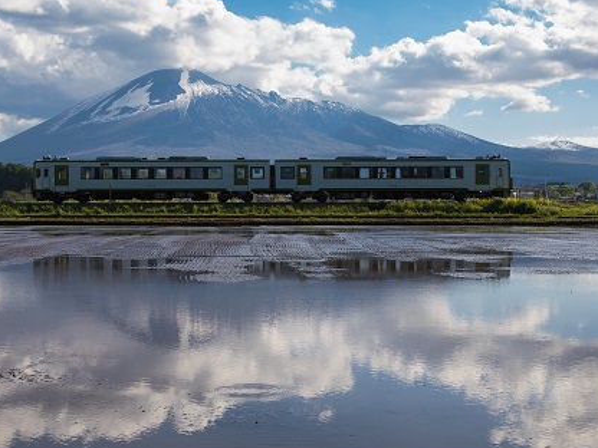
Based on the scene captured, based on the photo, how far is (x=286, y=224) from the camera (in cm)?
4056

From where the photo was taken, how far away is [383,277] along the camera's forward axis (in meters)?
16.7

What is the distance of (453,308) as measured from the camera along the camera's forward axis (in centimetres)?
1256

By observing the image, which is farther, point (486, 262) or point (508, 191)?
point (508, 191)

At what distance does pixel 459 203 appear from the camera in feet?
174

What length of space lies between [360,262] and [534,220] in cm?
2520

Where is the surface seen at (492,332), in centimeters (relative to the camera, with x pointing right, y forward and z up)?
(244, 1050, -137)

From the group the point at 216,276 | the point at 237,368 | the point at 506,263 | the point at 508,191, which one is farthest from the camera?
the point at 508,191

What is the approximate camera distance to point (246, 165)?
2214 inches

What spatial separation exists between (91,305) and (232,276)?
4503mm

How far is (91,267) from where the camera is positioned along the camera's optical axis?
18462mm

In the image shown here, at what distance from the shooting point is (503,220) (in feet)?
142

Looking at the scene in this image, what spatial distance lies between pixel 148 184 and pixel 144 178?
493mm

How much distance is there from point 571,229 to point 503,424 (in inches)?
1363

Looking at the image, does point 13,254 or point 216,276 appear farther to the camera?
point 13,254

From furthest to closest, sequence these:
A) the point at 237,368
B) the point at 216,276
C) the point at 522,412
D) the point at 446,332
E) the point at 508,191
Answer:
1. the point at 508,191
2. the point at 216,276
3. the point at 446,332
4. the point at 237,368
5. the point at 522,412

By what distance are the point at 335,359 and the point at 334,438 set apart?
2646 millimetres

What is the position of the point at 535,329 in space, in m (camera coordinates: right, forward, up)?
(3.05, 10.74, -1.36)

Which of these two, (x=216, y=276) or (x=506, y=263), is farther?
(x=506, y=263)

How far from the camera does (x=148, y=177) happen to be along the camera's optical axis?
183 feet

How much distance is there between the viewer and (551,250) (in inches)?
977

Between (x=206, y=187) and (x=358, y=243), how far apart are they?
3061cm

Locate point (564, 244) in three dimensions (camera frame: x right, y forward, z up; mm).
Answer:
(8809, 27641, -687)
